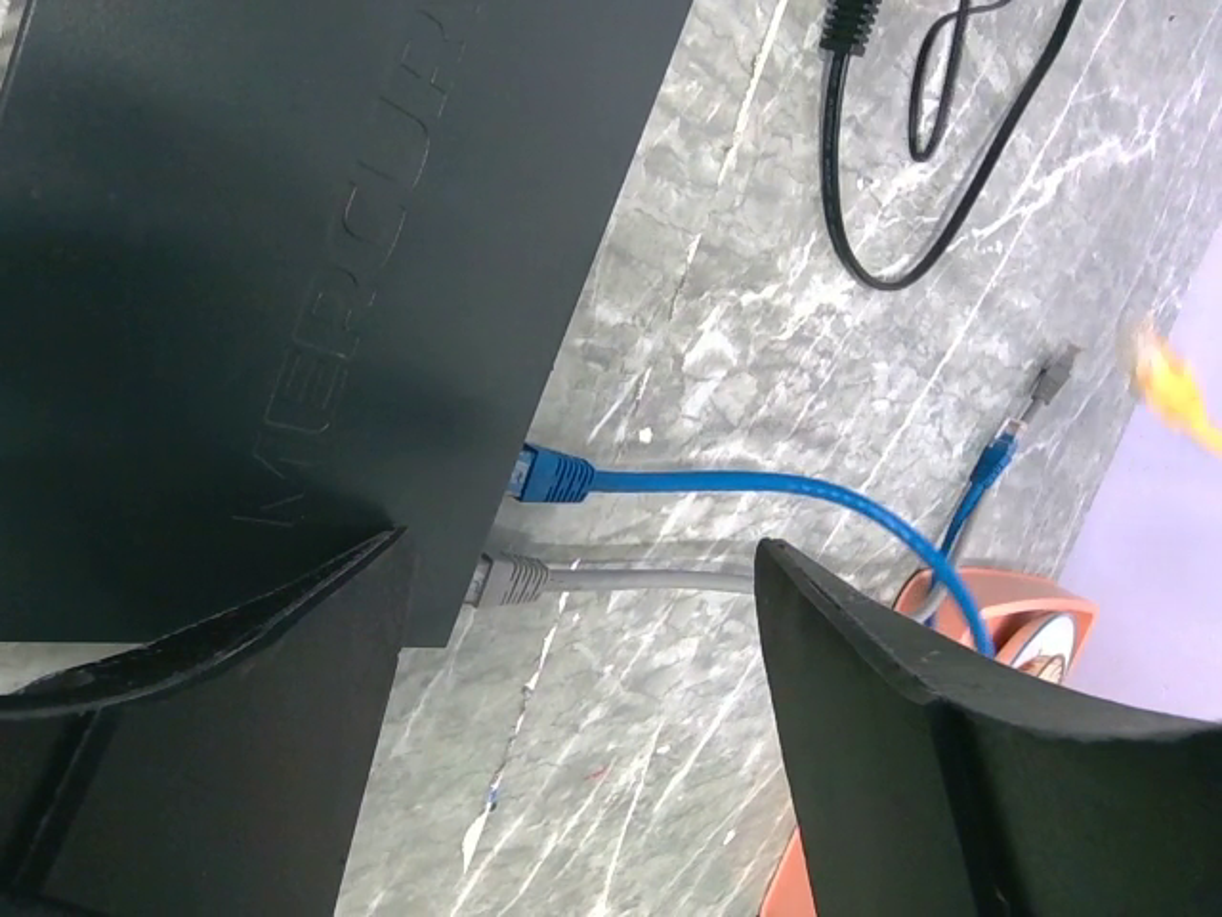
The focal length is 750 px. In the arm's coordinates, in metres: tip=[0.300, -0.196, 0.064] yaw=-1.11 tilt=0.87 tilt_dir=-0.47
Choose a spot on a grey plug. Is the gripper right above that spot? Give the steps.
Grey plug: at (506, 579)
Where the gripper would land: (500, 507)
Error right in the picture ≈ 0.007 m
Error up in the picture ≈ -0.027 m
Picture right, in the arm's axes = (cos(yaw), sin(yaw)) = (cos(-1.11), sin(-1.11)) = (0.445, -0.896)
Picture up, in the arm's axes = (-sin(yaw), cos(yaw)) = (0.896, 0.445)
Move = error right * picture right + error up * picture up = 0.007 * (0.445, -0.896) + (-0.027) * (0.896, 0.445) = (-0.021, -0.018) m
Target = tip + move = (0.300, -0.196) + (-0.021, -0.018) = (0.279, -0.214) m
Distance to move = sqrt((-0.021)^2 + (-0.018)^2) = 0.028 m
Lined up (within 0.02 m)? 0.028 >= 0.02, so no
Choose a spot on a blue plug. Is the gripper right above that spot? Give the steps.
Blue plug: at (552, 474)
Where the gripper would land: (500, 507)
Error right in the picture ≈ 0.021 m
Error up in the picture ≈ -0.001 m
Picture right, in the arm's axes = (cos(yaw), sin(yaw)) = (cos(-1.11), sin(-1.11)) = (0.445, -0.896)
Picture up, in the arm's axes = (-sin(yaw), cos(yaw)) = (0.896, 0.445)
Move = error right * picture right + error up * picture up = 0.021 * (0.445, -0.896) + (-0.001) * (0.896, 0.445) = (0.008, -0.019) m
Target = tip + move = (0.300, -0.196) + (0.008, -0.019) = (0.308, -0.215) m
Distance to move = sqrt(0.008^2 + (-0.019)^2) = 0.021 m
Lined up (within 0.02 m)? 0.021 >= 0.02, so no
